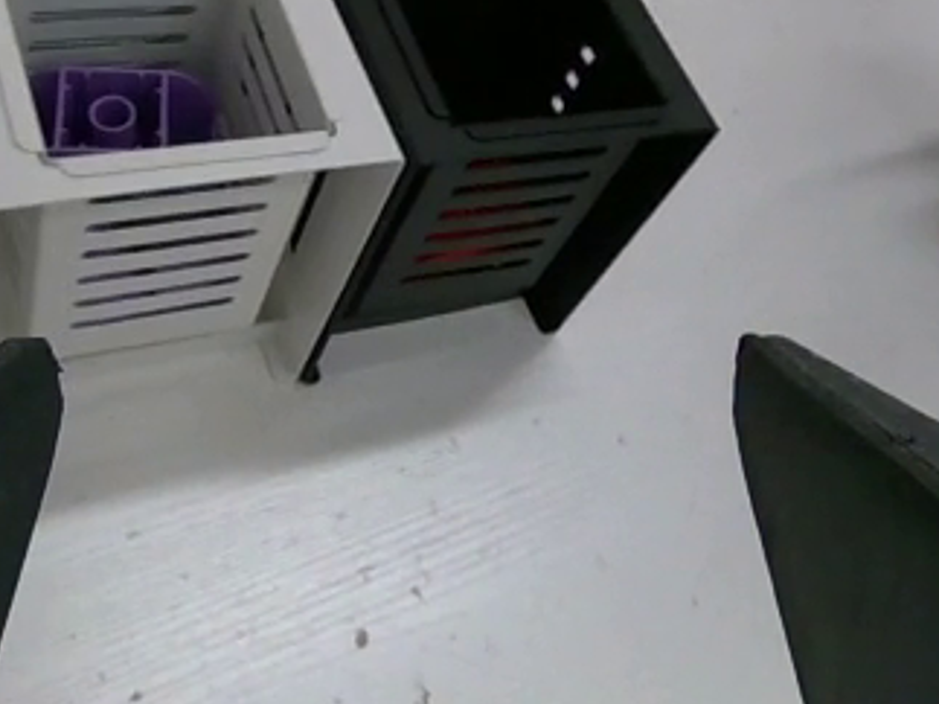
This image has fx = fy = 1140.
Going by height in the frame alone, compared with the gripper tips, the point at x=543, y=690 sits lower.
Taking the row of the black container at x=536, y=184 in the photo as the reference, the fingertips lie below it.
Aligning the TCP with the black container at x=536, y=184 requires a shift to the right.
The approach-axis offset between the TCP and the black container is 16 cm.
